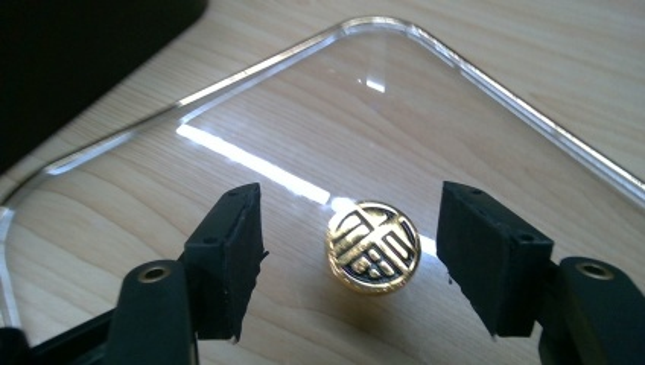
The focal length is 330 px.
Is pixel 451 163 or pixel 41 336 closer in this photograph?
pixel 41 336

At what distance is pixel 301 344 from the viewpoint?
124mm

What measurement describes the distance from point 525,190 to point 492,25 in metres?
0.128

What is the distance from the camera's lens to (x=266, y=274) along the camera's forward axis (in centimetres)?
13.6

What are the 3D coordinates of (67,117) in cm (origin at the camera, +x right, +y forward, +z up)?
(-13.0, 16.8, 3.3)

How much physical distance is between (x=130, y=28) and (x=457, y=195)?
18.4 centimetres

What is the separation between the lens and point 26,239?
0.140 m

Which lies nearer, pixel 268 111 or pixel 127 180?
pixel 127 180

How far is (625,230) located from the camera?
151 mm

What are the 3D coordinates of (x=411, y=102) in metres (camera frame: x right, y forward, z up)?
(0.050, 0.185, 0.045)

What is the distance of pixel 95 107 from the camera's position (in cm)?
17.7

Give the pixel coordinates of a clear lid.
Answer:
[457, 61]

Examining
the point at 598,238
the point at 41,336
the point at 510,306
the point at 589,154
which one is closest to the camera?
the point at 510,306

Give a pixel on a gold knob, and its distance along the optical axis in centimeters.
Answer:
(373, 247), 13.5 centimeters

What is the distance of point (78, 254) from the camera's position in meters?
0.137

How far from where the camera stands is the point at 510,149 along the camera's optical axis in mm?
172

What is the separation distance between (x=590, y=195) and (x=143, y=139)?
22.3cm

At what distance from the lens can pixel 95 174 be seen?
0.514 feet

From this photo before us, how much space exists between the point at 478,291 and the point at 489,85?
0.153 meters
